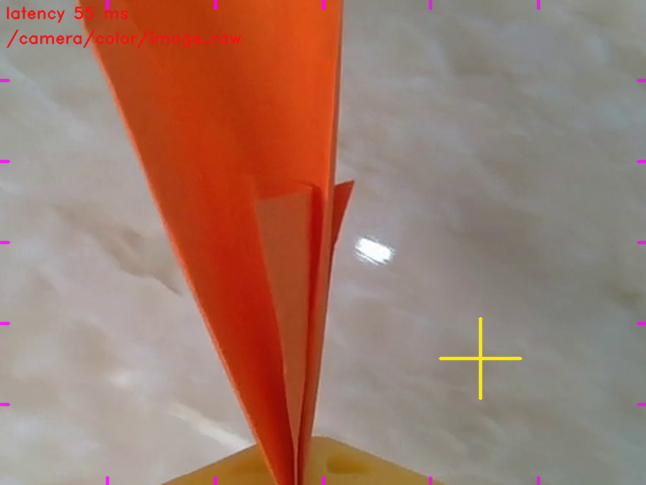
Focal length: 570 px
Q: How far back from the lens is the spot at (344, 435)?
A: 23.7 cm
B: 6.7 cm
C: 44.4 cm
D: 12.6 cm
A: A
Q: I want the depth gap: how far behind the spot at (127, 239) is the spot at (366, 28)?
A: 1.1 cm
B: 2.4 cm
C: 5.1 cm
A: C
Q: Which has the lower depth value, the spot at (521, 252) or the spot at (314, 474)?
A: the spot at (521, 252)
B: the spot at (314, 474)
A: B
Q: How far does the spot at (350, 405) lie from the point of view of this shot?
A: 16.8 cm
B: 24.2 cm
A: B
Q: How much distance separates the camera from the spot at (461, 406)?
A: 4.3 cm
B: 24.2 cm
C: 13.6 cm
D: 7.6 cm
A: B
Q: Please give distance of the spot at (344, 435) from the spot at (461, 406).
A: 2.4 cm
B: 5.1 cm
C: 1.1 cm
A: B
